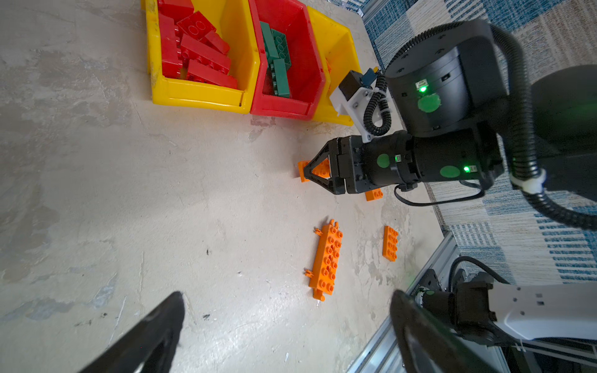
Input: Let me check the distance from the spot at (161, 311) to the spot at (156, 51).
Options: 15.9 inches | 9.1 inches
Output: 9.1 inches
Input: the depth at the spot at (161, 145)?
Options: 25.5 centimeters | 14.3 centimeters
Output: 25.5 centimeters
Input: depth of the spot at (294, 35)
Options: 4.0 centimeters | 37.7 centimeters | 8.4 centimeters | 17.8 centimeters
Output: 37.7 centimeters
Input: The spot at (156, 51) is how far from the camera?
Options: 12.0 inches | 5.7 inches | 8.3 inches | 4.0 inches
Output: 8.3 inches
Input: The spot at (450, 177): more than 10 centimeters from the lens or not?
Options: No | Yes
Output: Yes
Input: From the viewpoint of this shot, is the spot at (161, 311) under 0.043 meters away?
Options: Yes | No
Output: No
